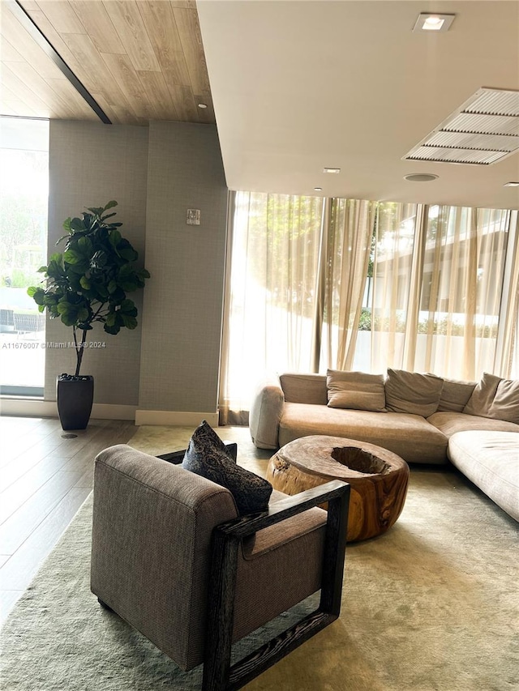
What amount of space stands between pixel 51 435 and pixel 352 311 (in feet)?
10.4

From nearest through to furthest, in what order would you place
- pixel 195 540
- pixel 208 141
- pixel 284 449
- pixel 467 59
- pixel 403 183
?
pixel 195 540 < pixel 467 59 < pixel 284 449 < pixel 403 183 < pixel 208 141

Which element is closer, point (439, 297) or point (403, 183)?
point (403, 183)

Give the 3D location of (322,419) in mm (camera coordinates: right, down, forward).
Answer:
(519, 609, 4344)

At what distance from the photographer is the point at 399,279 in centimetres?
559

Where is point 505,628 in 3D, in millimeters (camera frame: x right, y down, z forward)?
(1051, 1208, 2246)

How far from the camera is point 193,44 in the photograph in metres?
3.34

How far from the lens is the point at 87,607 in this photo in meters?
2.16

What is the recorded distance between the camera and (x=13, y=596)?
2.21 meters

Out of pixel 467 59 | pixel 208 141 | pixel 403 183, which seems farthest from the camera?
pixel 208 141

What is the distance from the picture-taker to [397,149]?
128 inches

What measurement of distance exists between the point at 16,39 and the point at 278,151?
1.88m

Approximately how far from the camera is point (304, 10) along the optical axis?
1787 millimetres

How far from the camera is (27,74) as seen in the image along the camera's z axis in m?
4.07

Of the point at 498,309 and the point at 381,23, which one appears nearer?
the point at 381,23

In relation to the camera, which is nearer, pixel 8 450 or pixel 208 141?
pixel 8 450

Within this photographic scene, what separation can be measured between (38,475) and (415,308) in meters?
3.95

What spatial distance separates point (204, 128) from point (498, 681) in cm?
475

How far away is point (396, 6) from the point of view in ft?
5.65

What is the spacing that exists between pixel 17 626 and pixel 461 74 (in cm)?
282

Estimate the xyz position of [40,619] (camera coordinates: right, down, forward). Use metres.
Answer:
(-0.86, 1.07, 2.06)

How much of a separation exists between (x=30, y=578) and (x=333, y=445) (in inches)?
72.5

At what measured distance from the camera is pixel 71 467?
12.6 ft
